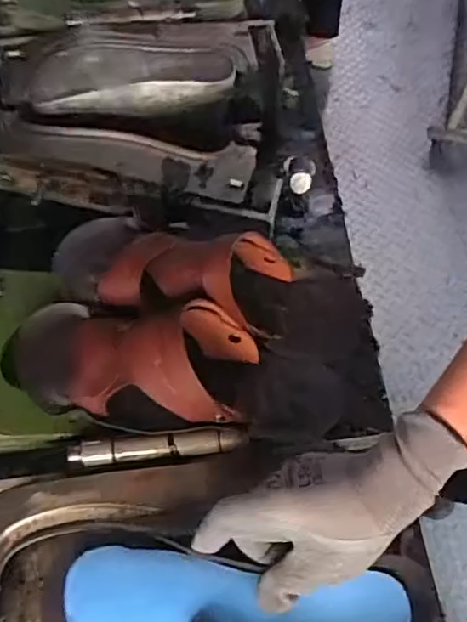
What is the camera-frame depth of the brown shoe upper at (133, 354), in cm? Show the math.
Edge pixels: (12, 365), (259, 358)
Physical size across the view ≈ 20.3 cm
Size in pixels = √((259 − 12)² + (365 − 358)²) = 247 px
Focal length ≈ 590 px
Distance = focal length × physical size / size in pixels = 590 × 20.3 / 247 = 48.5 cm
